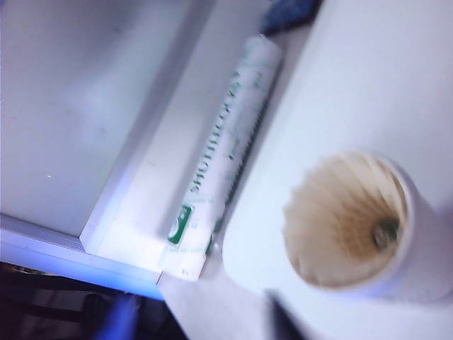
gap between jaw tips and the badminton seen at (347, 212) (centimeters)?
around 12.1 cm

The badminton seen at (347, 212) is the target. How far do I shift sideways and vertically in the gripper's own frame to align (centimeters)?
7.6 cm to the right, 3.9 cm down

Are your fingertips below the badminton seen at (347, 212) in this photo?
yes

